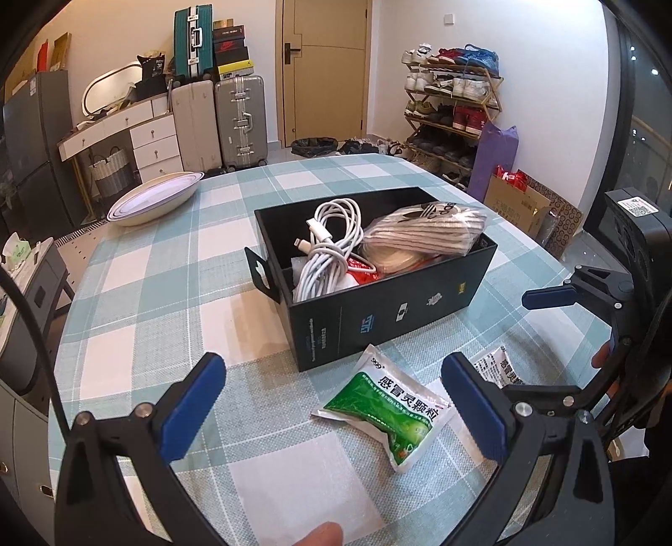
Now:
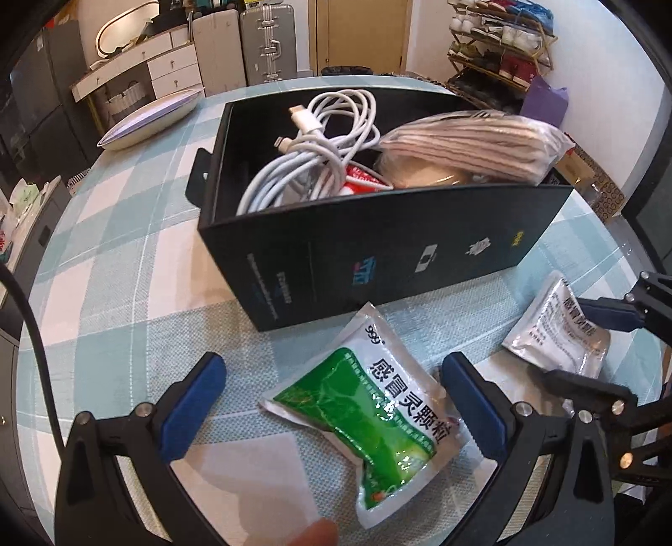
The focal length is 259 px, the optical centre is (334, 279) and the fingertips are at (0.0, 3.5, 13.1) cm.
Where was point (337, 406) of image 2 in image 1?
[365, 403]
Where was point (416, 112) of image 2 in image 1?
[385, 206]
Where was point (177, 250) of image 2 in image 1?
[220, 320]
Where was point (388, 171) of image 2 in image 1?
[370, 256]
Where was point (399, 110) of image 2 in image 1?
[372, 205]
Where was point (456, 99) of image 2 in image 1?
[413, 190]
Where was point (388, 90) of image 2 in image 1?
[364, 193]
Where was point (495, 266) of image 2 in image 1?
[451, 309]
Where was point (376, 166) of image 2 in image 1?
[360, 251]
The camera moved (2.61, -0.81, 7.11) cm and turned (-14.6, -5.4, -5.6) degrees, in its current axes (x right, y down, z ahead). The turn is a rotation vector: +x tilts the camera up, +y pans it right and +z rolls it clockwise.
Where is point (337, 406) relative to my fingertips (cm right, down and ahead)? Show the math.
In image 1: (365, 403)
Lens distortion: too large to triangulate
Depth by eye ≈ 9.2 cm
Right of the camera ≈ 0.1 cm
Down from the camera ≈ 5.0 cm
From the fingertips = (right, down, depth) − fingertips = (0.1, 5.0, 9.2) − (0.0, 3.5, 13.1) = (0.1, 1.5, -3.9) cm
Between the fingers? maybe
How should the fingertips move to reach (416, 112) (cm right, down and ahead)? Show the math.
In image 1: (385, 206)
Lens distortion: too large to triangulate
Depth by eye ≈ 15.7 cm
Right of the camera ≈ 6.1 cm
Down from the camera ≈ -12.5 cm
From the fingertips = (right, down, depth) − fingertips = (6.1, -12.5, 15.7) − (0.0, 3.5, 13.1) = (6.1, -16.0, 2.6) cm
Between the fingers? no
